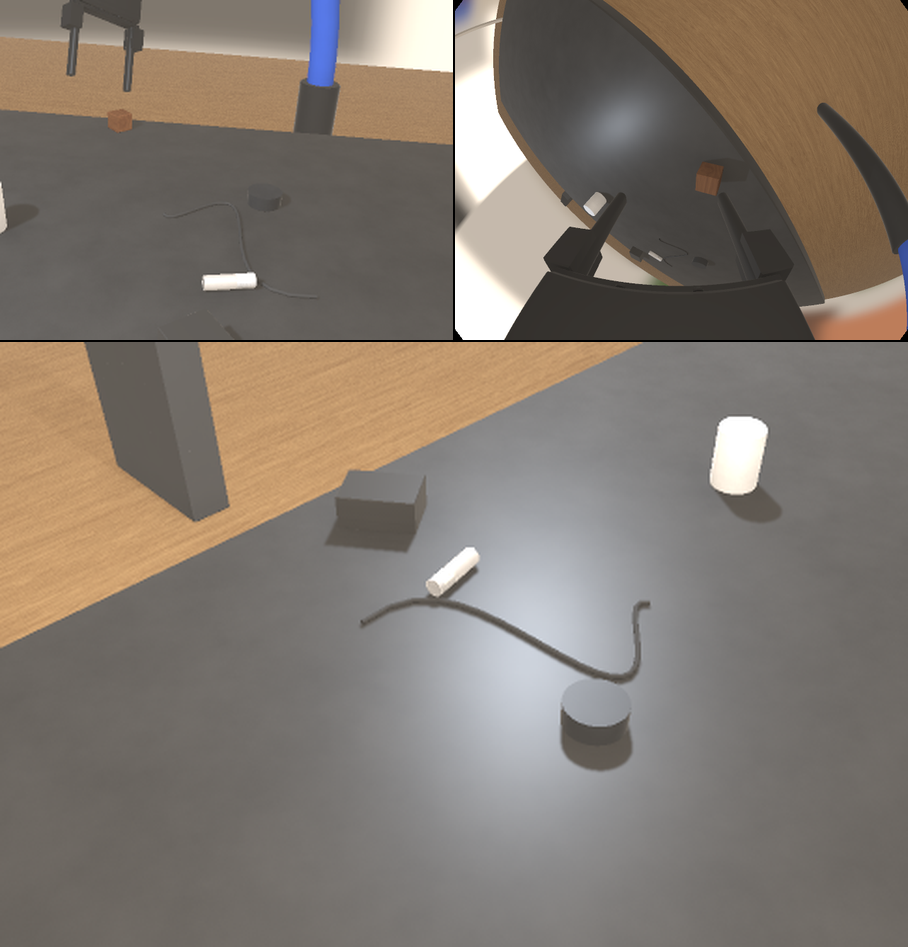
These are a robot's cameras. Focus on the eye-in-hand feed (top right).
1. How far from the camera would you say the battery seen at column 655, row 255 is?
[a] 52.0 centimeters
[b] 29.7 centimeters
[a]
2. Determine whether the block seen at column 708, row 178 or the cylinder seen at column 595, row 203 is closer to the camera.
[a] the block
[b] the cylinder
[a]
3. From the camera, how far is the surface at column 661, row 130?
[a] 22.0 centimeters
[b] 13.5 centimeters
[a]
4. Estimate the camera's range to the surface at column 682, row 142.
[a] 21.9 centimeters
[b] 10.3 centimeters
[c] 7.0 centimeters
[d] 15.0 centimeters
[a]
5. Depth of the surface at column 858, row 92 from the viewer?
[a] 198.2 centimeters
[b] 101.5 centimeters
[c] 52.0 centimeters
[c]
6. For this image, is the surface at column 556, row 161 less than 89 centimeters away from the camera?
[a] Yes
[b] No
[a]
